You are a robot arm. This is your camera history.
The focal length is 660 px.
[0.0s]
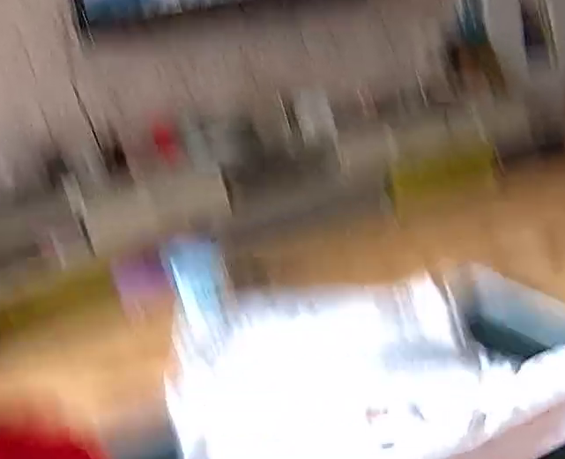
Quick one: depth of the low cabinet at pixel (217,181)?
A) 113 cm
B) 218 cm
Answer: B
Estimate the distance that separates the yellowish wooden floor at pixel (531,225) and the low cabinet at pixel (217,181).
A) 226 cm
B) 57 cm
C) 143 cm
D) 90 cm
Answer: C
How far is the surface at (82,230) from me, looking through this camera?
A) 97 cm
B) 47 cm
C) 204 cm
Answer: C
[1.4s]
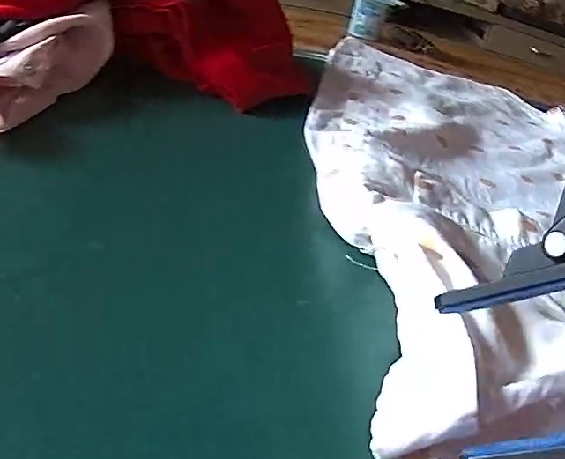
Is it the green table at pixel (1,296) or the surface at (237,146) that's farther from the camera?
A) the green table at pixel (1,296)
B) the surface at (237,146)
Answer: B
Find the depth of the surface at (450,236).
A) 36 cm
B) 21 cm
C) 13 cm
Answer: A
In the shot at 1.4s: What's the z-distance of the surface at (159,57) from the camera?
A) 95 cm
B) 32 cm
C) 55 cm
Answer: C
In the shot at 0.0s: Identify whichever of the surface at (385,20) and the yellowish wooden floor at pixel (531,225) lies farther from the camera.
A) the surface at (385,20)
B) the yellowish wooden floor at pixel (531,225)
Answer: A
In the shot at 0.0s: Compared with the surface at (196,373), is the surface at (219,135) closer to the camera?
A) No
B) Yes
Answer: A
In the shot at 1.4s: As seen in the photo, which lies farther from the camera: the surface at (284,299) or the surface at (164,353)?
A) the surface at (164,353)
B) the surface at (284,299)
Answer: B
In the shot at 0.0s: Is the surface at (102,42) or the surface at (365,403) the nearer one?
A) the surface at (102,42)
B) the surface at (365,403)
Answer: B
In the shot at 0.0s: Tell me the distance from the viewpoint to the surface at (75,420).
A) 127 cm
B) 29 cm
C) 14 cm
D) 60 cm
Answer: D
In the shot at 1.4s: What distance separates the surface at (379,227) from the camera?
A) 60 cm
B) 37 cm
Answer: B
